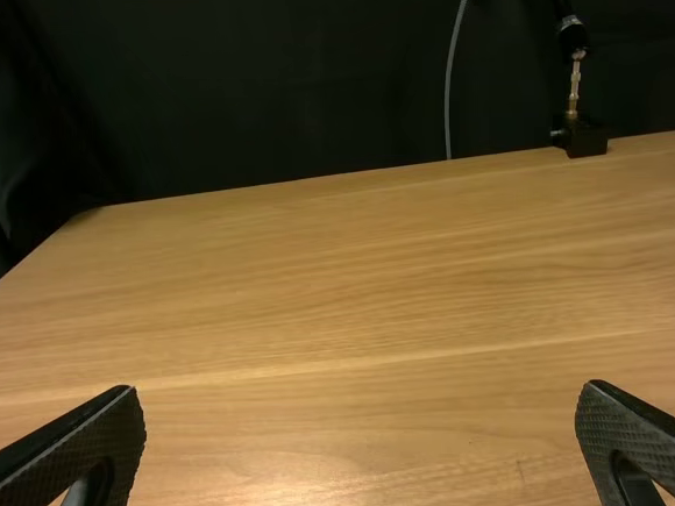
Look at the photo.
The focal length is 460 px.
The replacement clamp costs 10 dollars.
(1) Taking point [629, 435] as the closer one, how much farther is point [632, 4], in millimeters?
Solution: I'd say 495 mm.
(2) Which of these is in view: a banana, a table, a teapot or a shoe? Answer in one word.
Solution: Table
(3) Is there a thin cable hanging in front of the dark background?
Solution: Yes, a thin grey cable hangs there.
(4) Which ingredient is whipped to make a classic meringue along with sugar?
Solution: Egg whites
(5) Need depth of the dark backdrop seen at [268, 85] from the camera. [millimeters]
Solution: 636 mm from the camera.
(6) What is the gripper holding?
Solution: Nothing, it's empty
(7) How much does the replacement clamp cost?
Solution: The replacement clamp costs 10 dollars.
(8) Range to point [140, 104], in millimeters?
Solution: I'd say 649 mm.
